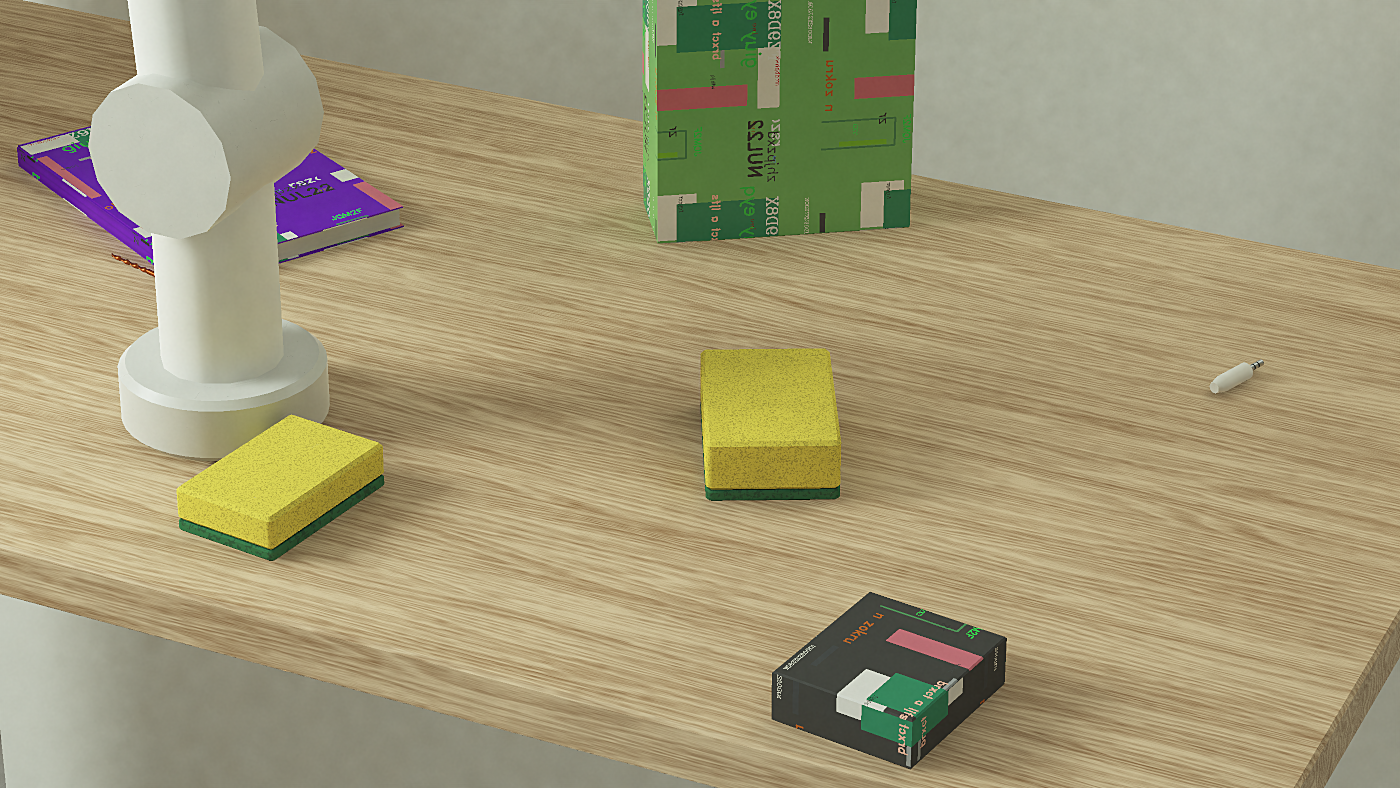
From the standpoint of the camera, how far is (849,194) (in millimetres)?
2111

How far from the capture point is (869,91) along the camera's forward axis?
2.083m

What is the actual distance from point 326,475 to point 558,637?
6.47 inches

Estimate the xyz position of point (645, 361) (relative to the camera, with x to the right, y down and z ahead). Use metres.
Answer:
(-0.029, -0.018, 1.979)

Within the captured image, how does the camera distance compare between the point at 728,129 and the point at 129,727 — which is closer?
the point at 728,129

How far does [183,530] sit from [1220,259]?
634 mm

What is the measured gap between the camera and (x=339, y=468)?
182.3cm

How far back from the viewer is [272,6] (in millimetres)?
2592

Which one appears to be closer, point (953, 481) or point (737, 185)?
point (953, 481)

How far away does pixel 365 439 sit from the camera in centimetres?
184.9

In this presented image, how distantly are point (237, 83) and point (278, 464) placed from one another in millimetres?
190

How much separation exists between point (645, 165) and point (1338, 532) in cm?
51.1

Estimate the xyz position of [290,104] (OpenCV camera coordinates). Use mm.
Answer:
(-205, -145, 1841)

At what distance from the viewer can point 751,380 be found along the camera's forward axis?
74.32 inches

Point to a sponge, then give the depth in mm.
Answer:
[769,425], 1845 mm

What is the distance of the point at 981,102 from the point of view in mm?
2376

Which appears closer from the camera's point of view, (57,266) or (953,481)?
(953,481)

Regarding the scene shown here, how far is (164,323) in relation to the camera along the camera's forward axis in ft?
6.165
